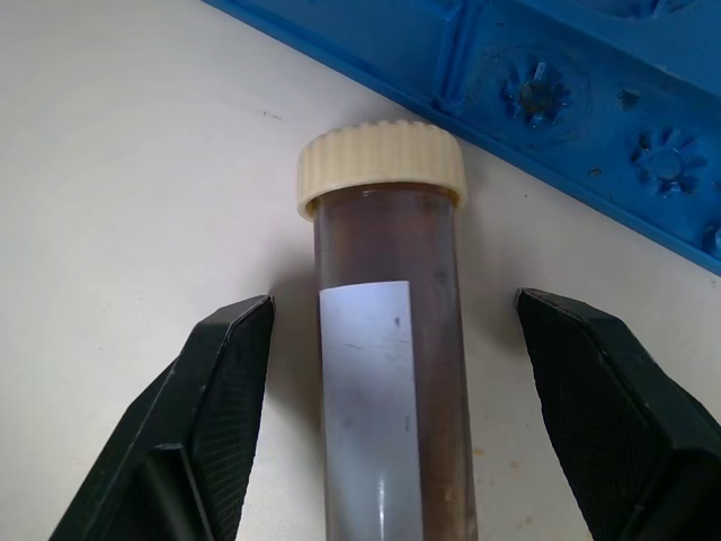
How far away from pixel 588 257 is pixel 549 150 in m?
0.028

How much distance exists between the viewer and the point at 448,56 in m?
0.094

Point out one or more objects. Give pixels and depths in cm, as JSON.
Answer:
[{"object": "cream screw cap", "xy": [383, 157], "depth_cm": 8.2}]

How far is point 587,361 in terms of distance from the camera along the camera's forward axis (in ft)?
0.238

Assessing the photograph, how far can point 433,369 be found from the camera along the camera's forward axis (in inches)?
3.04

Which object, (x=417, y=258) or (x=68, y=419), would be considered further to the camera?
(x=68, y=419)

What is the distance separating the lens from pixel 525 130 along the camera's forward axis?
0.103m

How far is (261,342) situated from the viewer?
0.091 m

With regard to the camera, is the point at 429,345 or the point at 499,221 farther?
the point at 499,221

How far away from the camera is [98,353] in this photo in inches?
4.12

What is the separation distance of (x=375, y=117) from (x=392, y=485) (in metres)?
0.084

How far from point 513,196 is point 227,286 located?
0.073 m

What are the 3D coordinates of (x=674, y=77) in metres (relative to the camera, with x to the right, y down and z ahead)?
(0.053, -0.031, 0.074)

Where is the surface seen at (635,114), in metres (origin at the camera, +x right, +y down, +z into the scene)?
(0.054, -0.029, 0.085)

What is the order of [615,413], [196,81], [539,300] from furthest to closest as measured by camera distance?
[196,81], [539,300], [615,413]

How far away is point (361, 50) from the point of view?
0.106 meters

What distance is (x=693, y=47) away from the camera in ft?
0.240

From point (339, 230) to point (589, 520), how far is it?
65 millimetres
